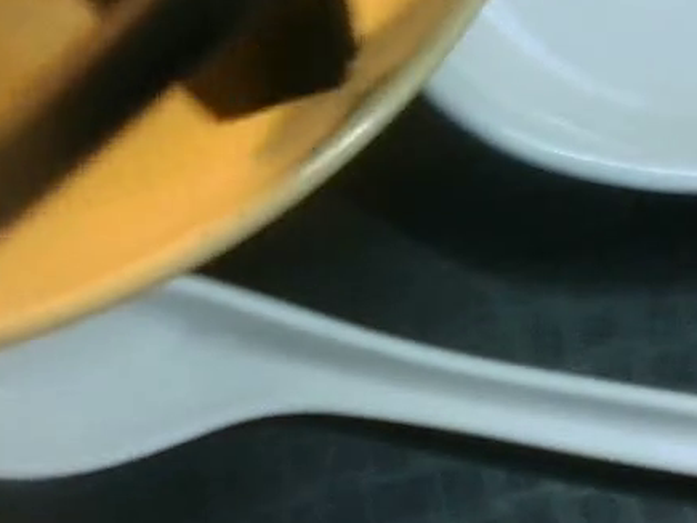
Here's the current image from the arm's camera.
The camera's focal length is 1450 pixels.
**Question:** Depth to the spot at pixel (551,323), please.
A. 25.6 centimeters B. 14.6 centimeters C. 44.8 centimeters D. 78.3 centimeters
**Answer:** A

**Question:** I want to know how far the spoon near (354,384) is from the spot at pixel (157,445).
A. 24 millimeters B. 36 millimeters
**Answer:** B

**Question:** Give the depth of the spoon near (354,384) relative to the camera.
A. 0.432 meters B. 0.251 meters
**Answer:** B

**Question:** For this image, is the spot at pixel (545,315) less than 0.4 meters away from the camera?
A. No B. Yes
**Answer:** B

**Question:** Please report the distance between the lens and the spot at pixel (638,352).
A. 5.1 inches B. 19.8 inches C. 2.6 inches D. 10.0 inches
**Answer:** D

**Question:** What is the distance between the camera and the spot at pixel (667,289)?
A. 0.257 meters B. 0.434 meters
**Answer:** A

